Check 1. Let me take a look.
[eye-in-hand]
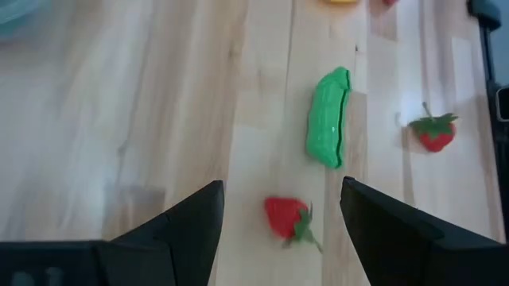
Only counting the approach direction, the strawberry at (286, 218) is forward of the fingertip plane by 60 mm.
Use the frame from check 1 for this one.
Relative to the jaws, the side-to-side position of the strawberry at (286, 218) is 11 mm right.
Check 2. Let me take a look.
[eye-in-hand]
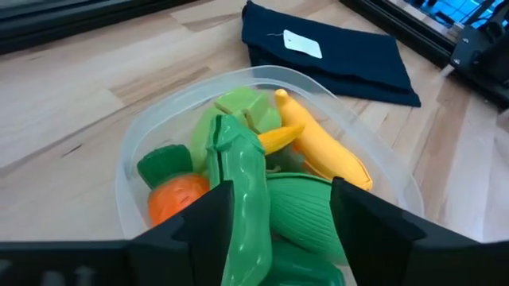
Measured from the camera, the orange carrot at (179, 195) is 135 mm away.
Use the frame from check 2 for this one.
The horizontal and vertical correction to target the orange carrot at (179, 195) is 51 mm left and 15 mm down.
